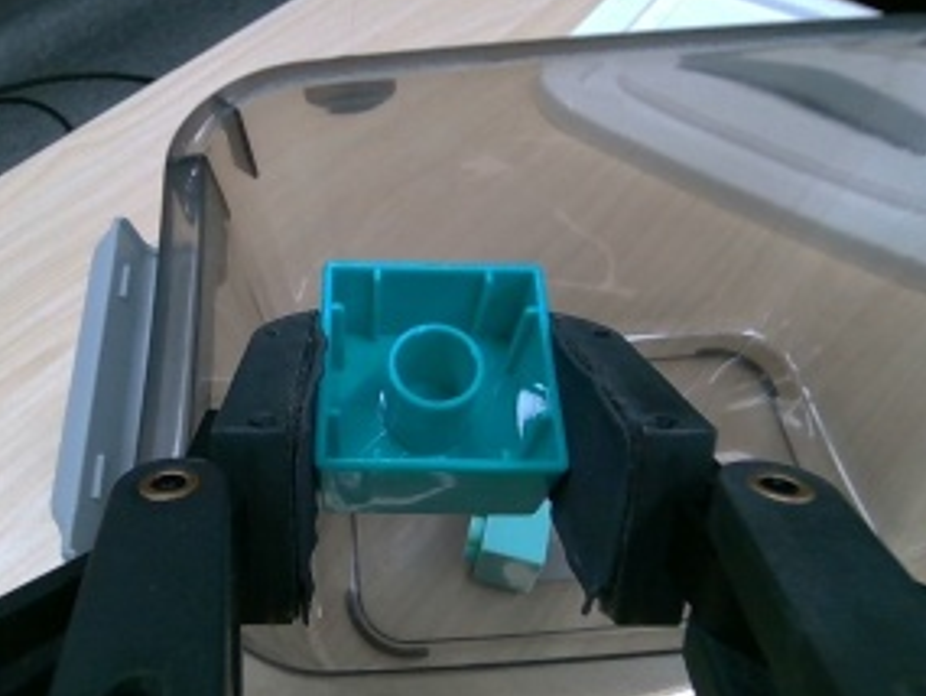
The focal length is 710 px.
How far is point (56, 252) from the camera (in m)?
0.33
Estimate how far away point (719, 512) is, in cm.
6.9
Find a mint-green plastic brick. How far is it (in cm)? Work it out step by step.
Position in the image: (440, 440)
Edges: (440, 265), (440, 512)
Apparent size = 512 - 265 = 247 px
Real size: about 3.7 cm
Distance from the camera = focal length * real size / apparent size = 710 * 3.7 / 247 = 10.6 cm
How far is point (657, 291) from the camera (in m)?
0.28
